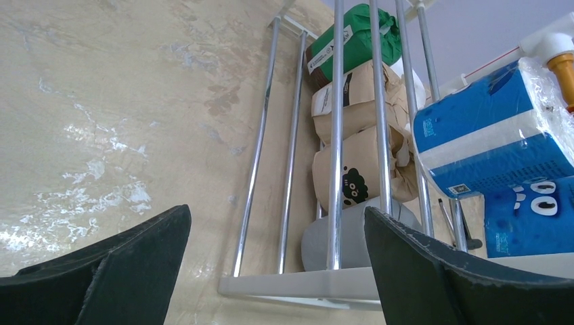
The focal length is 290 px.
Query: Would the blue-white paper towel roll at pixel (493, 135) need a longer hook than the green-wrapped roll at pixel (357, 49) to pull it in to the camera?
Result: no
Query: If the green-wrapped roll at pixel (357, 49) were nudged slightly to the right in the image, would the gap between it and the blue-white paper towel roll at pixel (493, 135) in the photo shrink?
Result: yes
Query: If the arm slides the green-wrapped roll at pixel (357, 49) to the left in the image, does that move it away from or toward the blue-white paper towel roll at pixel (493, 135)?
Result: away from
Query: If the rule is 'grab the blue-white paper towel roll at pixel (493, 135) unless it is farther from the camera than the green-wrapped roll at pixel (357, 49)', should the blue-white paper towel roll at pixel (493, 135) be grabbed?
Result: yes
